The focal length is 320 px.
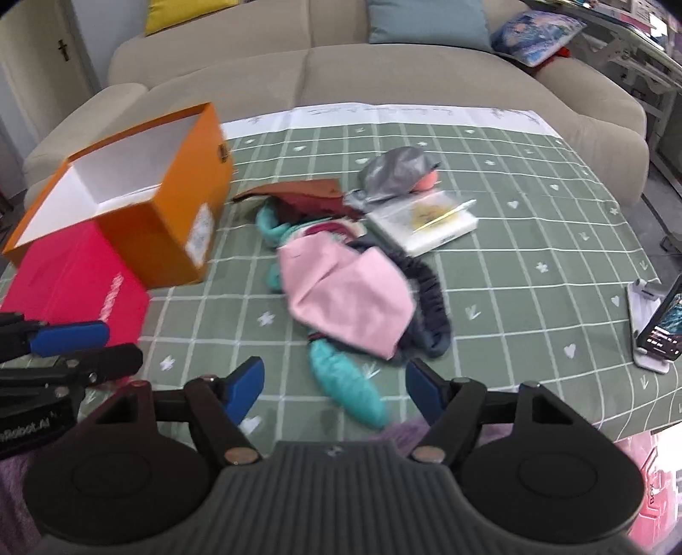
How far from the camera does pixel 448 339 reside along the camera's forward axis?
0.760ft

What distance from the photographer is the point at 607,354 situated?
0.707 feet

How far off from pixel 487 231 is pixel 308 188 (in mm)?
196

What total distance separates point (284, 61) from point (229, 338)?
0.886m

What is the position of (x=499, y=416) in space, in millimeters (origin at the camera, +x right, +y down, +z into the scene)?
(49, 39, 82)

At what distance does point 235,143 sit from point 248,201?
0.181m

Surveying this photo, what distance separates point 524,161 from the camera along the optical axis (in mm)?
388

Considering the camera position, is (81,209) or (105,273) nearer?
(105,273)

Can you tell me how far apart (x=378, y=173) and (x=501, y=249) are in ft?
0.526

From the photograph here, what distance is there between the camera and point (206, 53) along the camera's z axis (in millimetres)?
910

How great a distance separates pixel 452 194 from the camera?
0.333m

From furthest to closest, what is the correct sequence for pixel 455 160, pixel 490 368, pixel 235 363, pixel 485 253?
pixel 455 160
pixel 485 253
pixel 235 363
pixel 490 368

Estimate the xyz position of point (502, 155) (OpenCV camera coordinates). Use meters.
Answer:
(0.245, -0.195, 0.397)

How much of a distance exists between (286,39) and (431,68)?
0.617 meters

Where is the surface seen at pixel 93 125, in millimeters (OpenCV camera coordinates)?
(-825, -552, 746)

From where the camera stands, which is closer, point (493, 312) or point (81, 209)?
point (493, 312)

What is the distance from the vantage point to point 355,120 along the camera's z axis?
0.482 m

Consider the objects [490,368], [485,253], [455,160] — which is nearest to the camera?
[490,368]

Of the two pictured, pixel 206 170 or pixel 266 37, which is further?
pixel 266 37

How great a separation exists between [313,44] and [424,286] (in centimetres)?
112.1

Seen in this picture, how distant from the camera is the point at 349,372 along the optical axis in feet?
0.736

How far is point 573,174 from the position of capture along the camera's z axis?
36.7 centimetres

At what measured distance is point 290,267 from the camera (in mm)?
259
